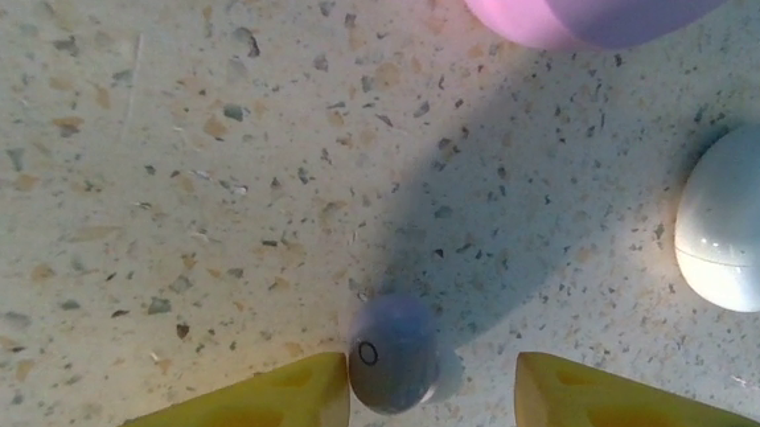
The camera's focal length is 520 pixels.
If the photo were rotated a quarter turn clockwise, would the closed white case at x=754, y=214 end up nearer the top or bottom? bottom
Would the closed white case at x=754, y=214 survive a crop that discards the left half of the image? yes
